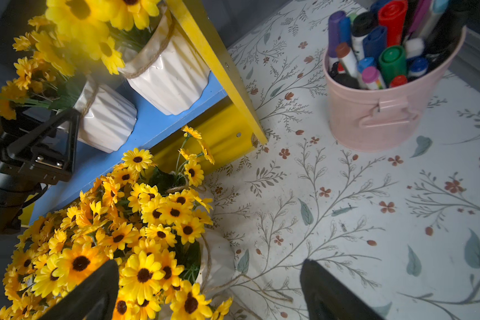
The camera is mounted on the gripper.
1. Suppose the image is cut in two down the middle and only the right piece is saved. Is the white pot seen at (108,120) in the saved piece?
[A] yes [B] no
[B]
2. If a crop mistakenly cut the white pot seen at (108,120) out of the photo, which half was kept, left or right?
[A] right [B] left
[A]
